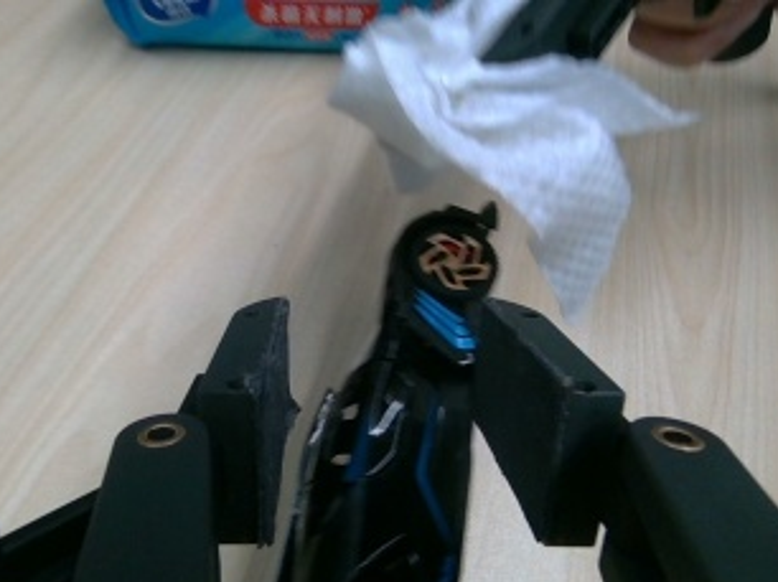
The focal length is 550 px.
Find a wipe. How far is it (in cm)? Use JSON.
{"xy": [519, 120], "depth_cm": 10.6}
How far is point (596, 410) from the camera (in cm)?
6.9
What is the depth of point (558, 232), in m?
0.110
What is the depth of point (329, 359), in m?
0.190
